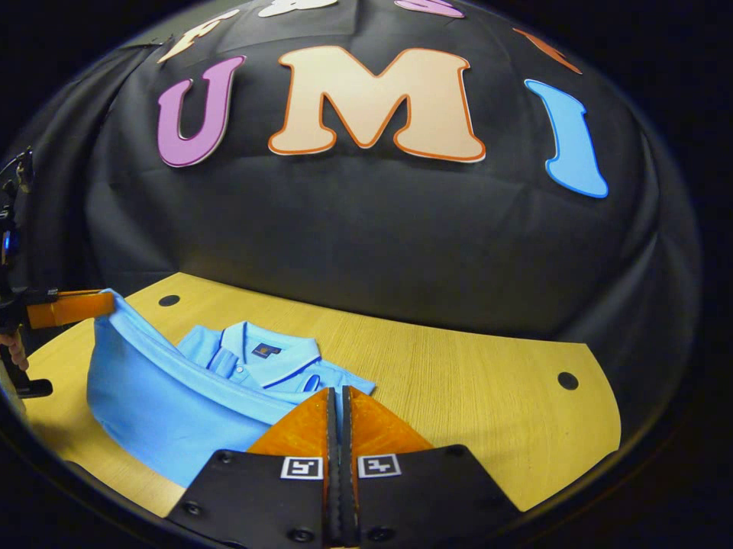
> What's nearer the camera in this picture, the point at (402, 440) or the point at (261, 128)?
The point at (402, 440)
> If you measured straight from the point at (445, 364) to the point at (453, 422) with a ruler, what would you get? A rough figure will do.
~12 cm
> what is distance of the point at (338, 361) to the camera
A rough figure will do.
~35 cm
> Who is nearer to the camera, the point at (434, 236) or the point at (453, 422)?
The point at (453, 422)
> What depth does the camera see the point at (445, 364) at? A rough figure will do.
~36 cm
